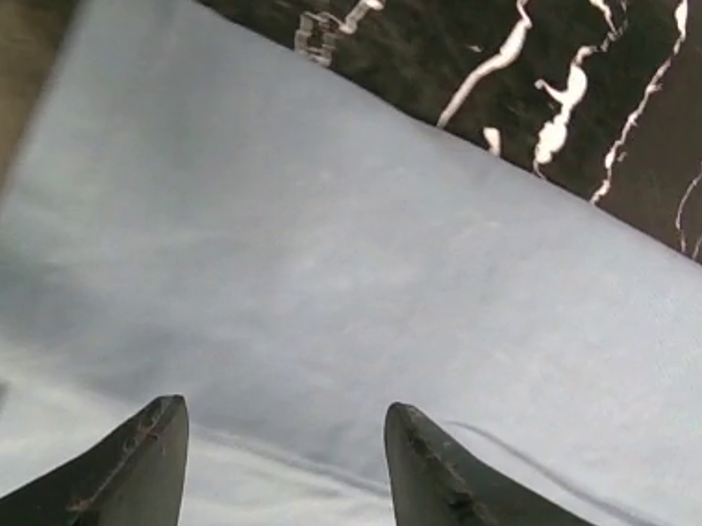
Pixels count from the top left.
Q1. So how far away from us is the surface at <430, 352> in this picture? Don't use digits.
A1. Twenty-four centimetres.

Q2. Estimate depth: the surface at <145, 228>. Don't use digits.
A2. Nineteen centimetres.

Q3. Can you tell me whether the surface at <310, 456> or the surface at <182, 184> is closer to the camera?
A3. The surface at <182, 184>.

Q4. Report the depth value at the surface at <528, 397>. Don't use digits.
A4. Twenty-six centimetres.

Q5. Estimate the camera's range to the surface at <304, 97>. Don't use digits.
A5. Twenty centimetres.

Q6. What's the camera's distance to the surface at <604, 432>? Don't use digits.
A6. Twenty-seven centimetres.

